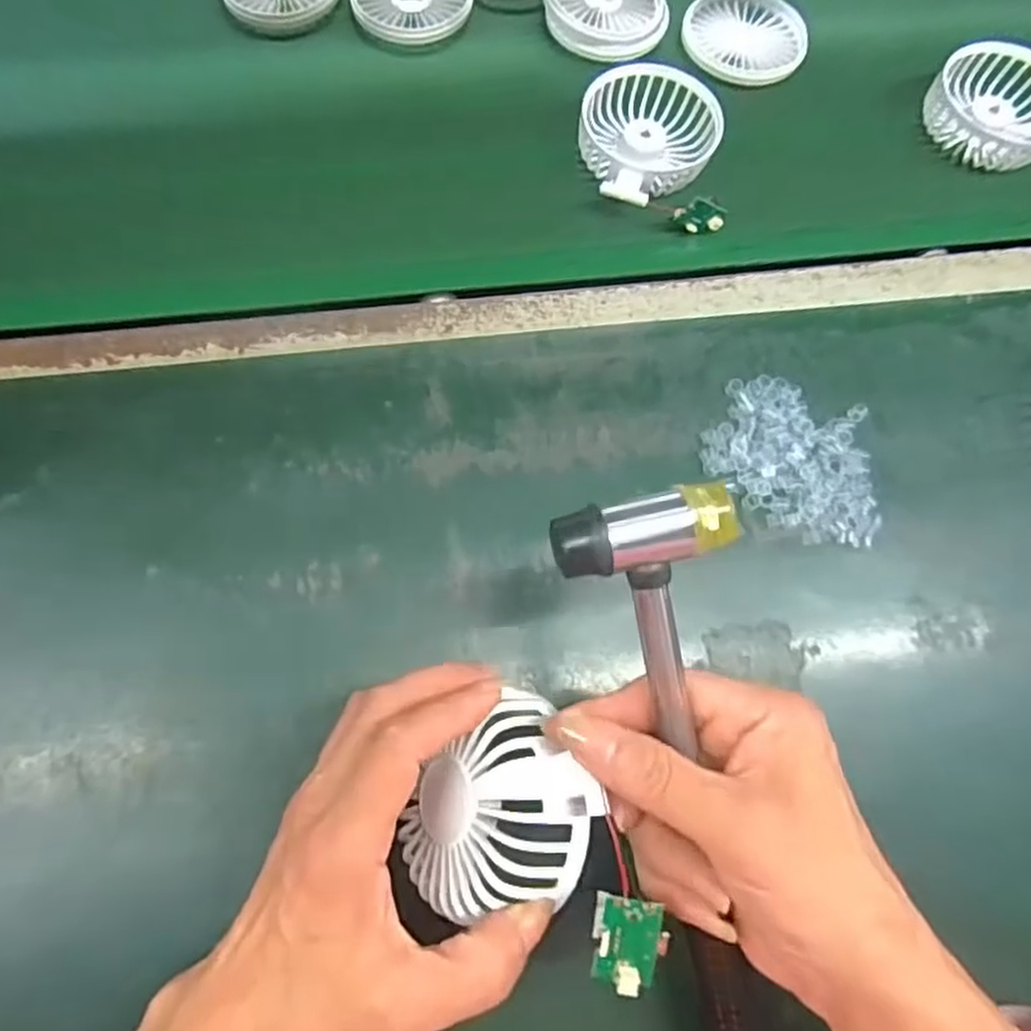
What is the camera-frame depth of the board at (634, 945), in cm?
24.0
